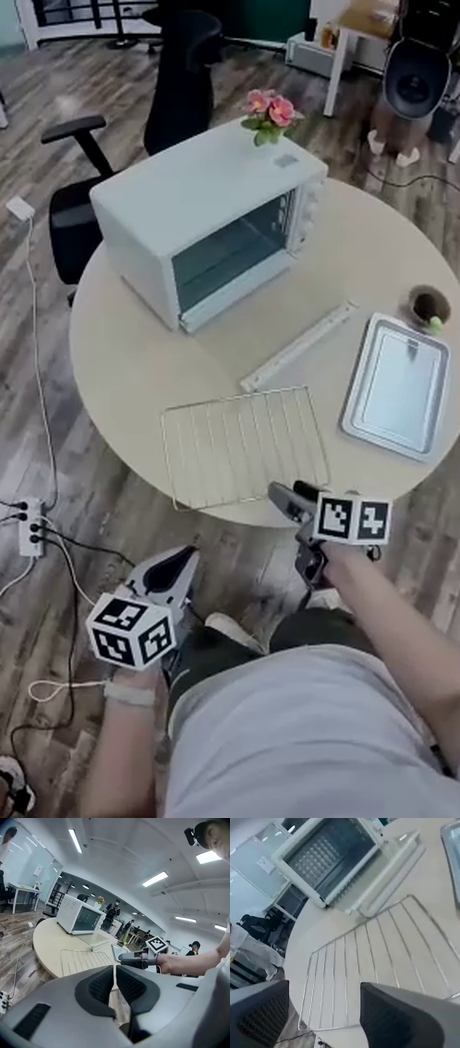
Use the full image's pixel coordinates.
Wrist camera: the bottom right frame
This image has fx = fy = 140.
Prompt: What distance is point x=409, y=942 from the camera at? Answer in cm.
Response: 23.0cm

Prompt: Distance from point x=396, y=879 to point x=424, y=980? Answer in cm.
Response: 24.8cm

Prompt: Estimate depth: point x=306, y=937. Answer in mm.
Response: 508mm

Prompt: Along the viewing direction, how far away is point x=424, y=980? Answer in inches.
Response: 7.1in

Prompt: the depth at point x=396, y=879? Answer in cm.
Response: 33.0cm

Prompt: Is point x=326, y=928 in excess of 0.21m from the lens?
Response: Yes

